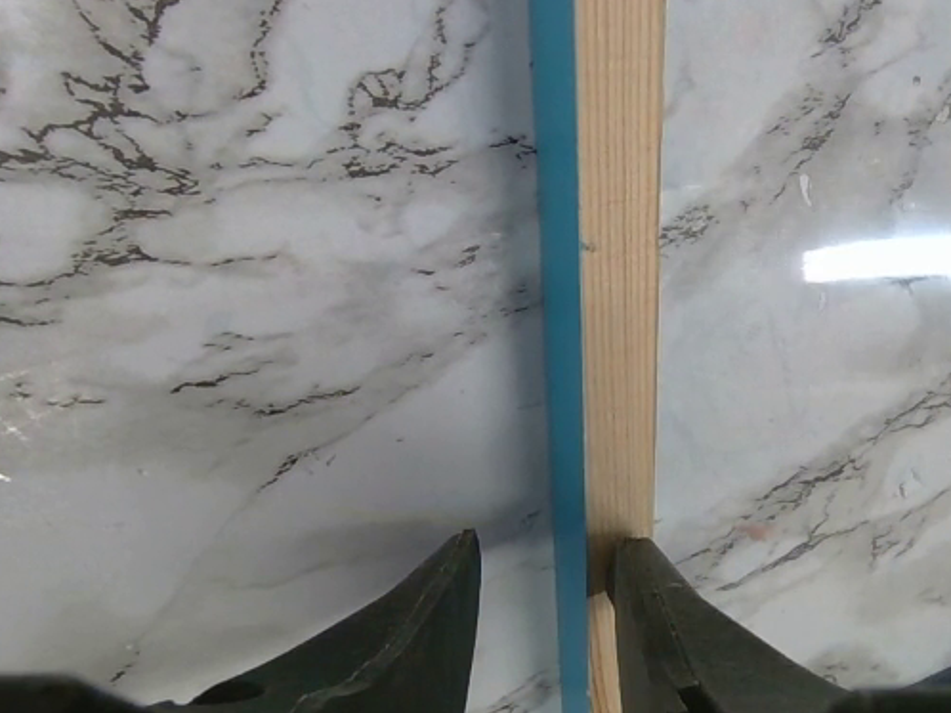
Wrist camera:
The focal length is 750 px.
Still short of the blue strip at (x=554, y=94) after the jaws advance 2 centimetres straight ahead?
Yes.
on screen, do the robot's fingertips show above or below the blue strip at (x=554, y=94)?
Below.
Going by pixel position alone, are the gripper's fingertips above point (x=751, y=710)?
Yes.
